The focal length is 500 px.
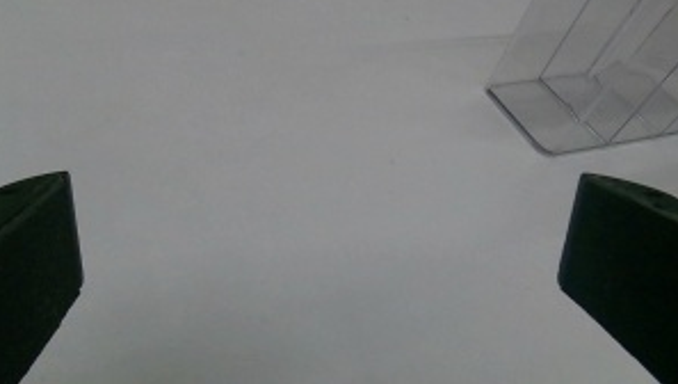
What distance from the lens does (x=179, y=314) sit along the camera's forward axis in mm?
169

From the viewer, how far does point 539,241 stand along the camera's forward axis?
0.231 metres

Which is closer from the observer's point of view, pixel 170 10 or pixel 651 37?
pixel 651 37

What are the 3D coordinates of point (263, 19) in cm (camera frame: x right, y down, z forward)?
(-4.7, -10.7, 30.3)

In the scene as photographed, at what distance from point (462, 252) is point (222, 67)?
0.510 ft

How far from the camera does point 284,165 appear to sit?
0.744 ft

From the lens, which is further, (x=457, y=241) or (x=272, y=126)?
(x=272, y=126)

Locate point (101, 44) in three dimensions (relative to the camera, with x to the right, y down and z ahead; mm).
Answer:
(-129, -80, 256)

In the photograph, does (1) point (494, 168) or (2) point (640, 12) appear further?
(1) point (494, 168)

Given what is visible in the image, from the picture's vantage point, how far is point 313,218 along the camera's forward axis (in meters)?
0.211

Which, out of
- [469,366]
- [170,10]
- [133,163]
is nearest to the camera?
[469,366]

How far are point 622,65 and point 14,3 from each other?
31.6 centimetres

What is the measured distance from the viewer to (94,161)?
0.670 ft

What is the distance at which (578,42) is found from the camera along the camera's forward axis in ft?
0.783

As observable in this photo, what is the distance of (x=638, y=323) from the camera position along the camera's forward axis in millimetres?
85

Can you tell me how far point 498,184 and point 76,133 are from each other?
20.0 cm

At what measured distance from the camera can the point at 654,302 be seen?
0.082 metres

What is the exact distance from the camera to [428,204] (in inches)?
9.10

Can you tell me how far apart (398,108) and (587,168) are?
0.103 metres

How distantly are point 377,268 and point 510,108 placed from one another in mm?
137

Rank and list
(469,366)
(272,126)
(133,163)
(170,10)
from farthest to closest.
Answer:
(170,10) → (272,126) → (133,163) → (469,366)

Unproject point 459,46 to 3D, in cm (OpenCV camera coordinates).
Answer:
(7.7, -9.4, 32.8)
